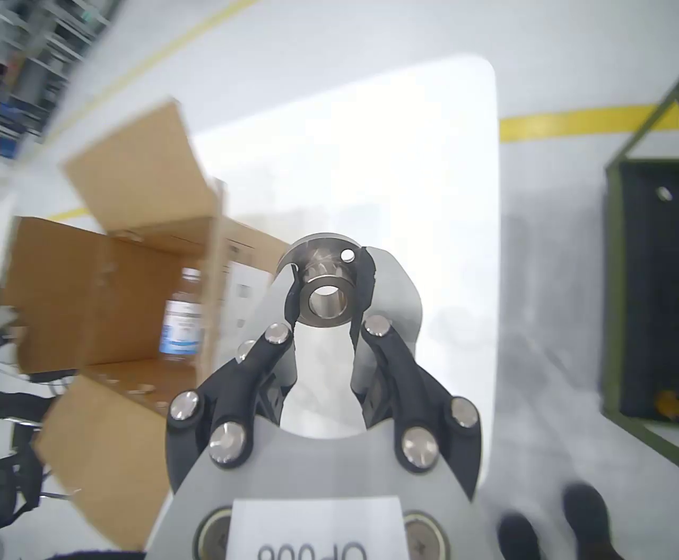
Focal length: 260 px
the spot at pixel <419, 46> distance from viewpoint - 1061 millimeters
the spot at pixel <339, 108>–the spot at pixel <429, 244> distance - 287 millimeters
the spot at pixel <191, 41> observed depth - 1901 millimeters
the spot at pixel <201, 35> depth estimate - 1843 millimeters
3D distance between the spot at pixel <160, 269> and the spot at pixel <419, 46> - 1356 millimeters
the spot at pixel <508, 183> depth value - 844 millimeters
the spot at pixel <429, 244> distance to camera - 335 millimeters
